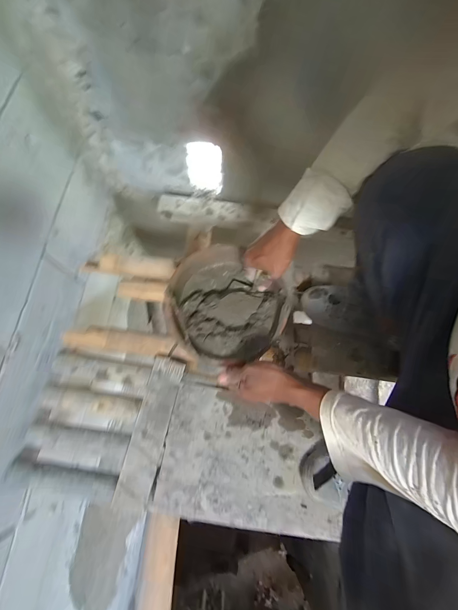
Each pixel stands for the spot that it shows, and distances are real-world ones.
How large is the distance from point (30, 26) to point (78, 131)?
20.8 centimetres

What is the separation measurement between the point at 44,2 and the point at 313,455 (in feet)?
3.356

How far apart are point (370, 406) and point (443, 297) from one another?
0.160m

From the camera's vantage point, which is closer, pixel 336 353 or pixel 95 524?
pixel 336 353

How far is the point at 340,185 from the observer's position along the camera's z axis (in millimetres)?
361

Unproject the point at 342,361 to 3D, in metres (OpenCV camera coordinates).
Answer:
(0.270, 0.134, 0.641)

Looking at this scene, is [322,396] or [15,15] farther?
[15,15]

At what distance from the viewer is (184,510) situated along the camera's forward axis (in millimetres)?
570

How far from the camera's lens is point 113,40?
537 millimetres

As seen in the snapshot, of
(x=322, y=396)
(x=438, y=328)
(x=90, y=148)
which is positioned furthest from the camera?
(x=90, y=148)

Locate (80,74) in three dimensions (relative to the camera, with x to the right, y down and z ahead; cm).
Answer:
(-33.3, -51.6, 60.5)

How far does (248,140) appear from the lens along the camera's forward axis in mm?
702

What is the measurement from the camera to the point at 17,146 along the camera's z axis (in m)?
0.535

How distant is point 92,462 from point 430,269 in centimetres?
72.5

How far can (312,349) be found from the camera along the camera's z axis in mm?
658

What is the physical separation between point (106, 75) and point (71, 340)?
60.9 centimetres

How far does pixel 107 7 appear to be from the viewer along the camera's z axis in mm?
491

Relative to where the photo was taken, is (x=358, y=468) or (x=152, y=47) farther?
(x=152, y=47)

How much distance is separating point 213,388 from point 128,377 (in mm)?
212

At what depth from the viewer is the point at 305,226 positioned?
0.408 meters

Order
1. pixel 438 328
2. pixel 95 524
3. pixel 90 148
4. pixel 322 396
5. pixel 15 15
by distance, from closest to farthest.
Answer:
pixel 438 328 < pixel 322 396 < pixel 15 15 < pixel 90 148 < pixel 95 524

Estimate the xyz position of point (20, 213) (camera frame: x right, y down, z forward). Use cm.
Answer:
(-42.5, -18.6, 55.2)

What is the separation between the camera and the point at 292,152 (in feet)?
2.343
